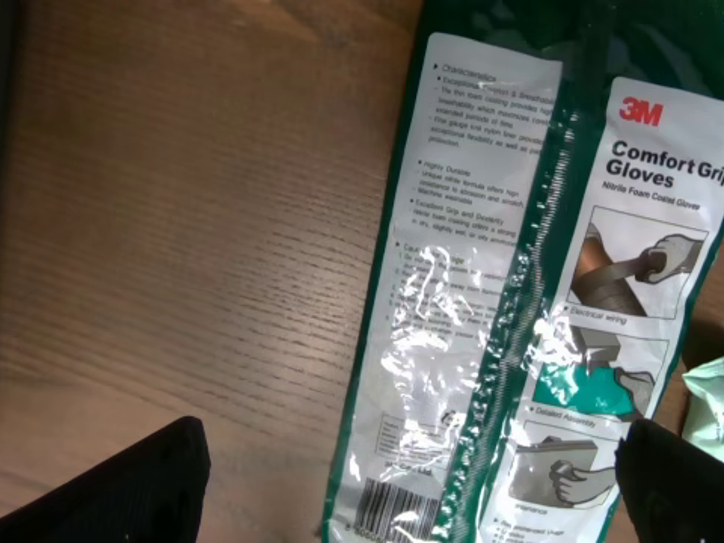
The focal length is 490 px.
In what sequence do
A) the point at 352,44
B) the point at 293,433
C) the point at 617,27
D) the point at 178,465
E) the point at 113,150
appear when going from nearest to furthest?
the point at 178,465, the point at 617,27, the point at 352,44, the point at 113,150, the point at 293,433

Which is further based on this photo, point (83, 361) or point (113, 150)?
point (83, 361)

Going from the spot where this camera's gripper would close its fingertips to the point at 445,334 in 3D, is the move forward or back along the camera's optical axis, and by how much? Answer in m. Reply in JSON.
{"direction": "forward", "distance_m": 0.106}

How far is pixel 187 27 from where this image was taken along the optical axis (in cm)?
19.7

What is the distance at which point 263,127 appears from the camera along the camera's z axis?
0.666 feet

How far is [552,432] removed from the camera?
0.202 m

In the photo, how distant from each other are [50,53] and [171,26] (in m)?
0.052

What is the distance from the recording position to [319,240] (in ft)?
0.698

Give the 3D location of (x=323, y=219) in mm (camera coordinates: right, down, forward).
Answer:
(-16, -22, 210)

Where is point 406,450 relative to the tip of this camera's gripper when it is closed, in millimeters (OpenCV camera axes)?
(12, 46, 124)

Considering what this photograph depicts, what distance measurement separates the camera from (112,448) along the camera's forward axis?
0.848ft

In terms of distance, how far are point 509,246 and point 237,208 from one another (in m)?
0.114

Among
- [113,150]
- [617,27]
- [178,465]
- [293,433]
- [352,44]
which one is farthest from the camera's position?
[293,433]

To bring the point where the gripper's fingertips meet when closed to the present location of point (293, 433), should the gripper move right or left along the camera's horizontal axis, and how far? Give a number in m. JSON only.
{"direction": "left", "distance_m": 0.041}

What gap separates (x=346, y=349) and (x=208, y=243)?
0.076m

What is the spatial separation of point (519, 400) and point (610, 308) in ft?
0.175

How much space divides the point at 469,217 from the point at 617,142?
6.0 centimetres

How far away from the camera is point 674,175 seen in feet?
0.563

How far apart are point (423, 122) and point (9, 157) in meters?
0.176

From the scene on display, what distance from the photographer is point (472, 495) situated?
0.216 m

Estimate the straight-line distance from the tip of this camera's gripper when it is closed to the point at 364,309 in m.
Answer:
0.118

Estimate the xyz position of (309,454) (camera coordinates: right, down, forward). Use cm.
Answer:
(-2.5, 9.0, 24.4)

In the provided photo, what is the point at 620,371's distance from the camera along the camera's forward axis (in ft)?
0.630

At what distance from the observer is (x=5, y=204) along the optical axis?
22.8 cm

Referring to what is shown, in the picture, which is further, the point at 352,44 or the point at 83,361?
the point at 83,361

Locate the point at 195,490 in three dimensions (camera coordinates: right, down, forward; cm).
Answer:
(-3.1, 4.2, 9.6)

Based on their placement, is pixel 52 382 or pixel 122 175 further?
pixel 52 382
